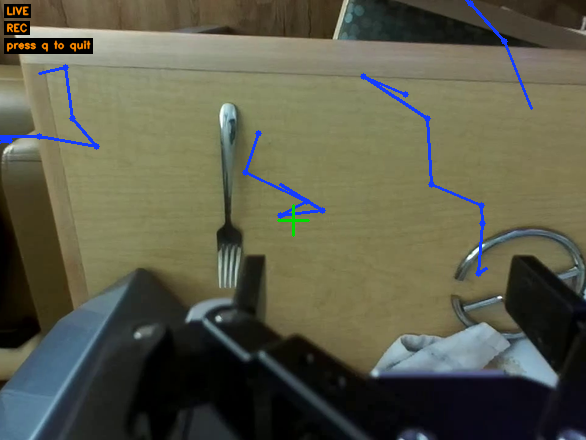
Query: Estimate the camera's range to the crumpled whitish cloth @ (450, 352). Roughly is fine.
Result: 48 cm
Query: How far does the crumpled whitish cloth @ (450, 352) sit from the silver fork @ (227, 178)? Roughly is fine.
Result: 30 cm
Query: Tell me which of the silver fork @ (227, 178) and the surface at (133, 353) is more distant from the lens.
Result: the silver fork @ (227, 178)
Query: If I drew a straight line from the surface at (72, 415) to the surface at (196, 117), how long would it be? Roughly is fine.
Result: 24 cm
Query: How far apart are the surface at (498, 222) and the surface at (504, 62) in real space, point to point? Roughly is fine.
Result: 15 cm
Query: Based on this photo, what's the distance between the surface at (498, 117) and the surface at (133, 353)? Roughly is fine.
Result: 38 cm
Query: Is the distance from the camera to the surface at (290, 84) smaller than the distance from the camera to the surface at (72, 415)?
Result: no
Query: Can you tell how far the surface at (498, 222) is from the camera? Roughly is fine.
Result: 44 cm
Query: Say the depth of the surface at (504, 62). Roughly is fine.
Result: 37 cm
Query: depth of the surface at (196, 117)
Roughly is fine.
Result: 39 cm
